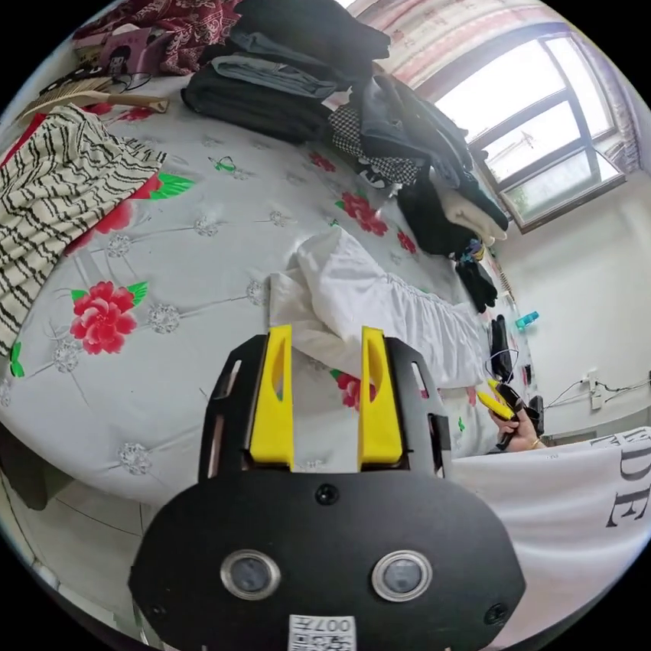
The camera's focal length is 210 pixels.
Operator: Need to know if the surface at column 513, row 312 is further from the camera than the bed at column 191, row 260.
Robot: Yes.
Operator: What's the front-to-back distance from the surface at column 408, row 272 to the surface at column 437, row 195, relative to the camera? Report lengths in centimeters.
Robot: 8 cm.
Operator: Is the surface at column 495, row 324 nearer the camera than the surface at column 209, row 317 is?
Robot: No.
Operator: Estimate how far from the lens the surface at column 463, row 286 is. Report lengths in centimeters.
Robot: 71 cm.
